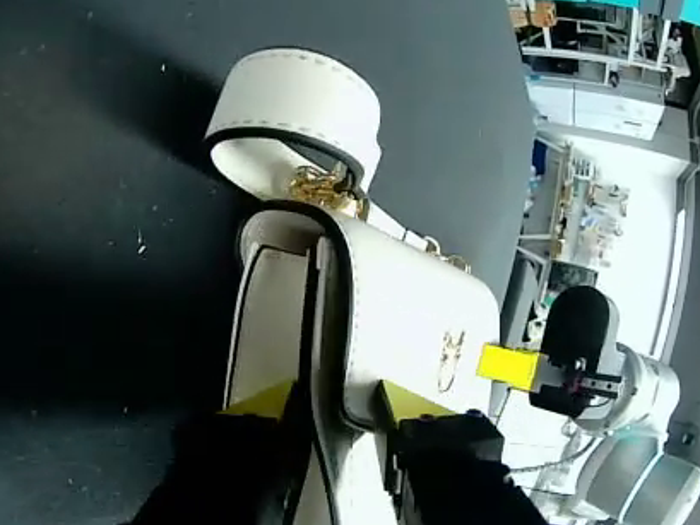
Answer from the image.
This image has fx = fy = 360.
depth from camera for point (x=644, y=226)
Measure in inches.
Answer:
roughly 140.0 in
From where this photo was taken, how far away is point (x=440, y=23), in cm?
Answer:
roughly 20.9 cm
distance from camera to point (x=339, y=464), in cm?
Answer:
roughly 10.0 cm
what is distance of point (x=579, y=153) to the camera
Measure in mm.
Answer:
roughly 3843 mm
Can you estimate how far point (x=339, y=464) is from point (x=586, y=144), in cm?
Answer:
roughly 485.1 cm
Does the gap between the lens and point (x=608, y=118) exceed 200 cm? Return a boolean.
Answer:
true
